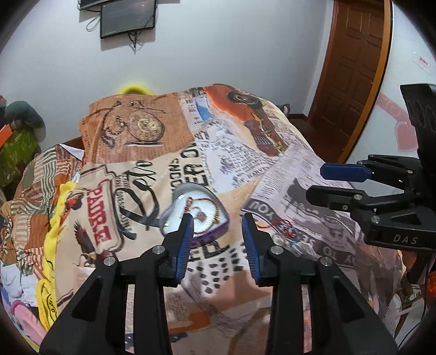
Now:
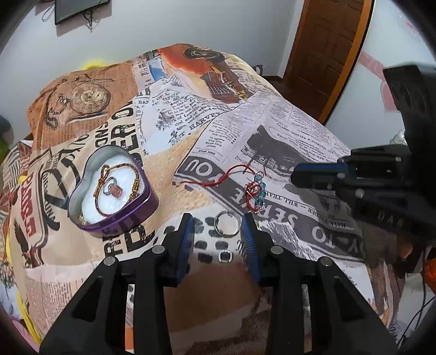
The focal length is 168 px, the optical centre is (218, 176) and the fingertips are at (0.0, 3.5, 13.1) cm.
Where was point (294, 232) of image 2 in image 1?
[313, 249]
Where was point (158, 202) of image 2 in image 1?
[228, 227]
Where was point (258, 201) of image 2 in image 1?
[293, 229]
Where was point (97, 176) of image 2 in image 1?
[181, 204]
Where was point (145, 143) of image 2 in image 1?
[214, 183]
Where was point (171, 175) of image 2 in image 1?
[237, 209]
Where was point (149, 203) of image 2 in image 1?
[225, 228]
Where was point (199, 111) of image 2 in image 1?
[253, 164]
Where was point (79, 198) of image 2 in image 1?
[165, 218]
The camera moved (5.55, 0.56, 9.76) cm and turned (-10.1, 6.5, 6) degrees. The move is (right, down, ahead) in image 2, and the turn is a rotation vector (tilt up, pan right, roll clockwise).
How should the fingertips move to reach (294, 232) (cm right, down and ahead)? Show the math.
In image 1: (313, 249)
Lens distortion: too large to triangulate
Depth by eye: about 12.6 cm
Right of the camera: about 6.4 cm
Down from the camera: about 4.8 cm
From the fingertips = (right, down, depth) - fingertips = (6.4, 4.8, 12.6) - (0.0, 3.5, 13.1) = (6.4, 1.3, -0.5) cm
Between the fingers? no
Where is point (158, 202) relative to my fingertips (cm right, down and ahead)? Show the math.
In image 1: (228, 227)
Lens distortion: too large to triangulate
Depth by eye: about 16.5 cm
Right of the camera: about -6.2 cm
Down from the camera: about 2.8 cm
From the fingertips = (right, down, depth) - fingertips = (-6.2, 2.8, 16.5) - (0.0, 3.5, 13.1) = (-6.2, -0.7, 3.4) cm
Between the fingers? no
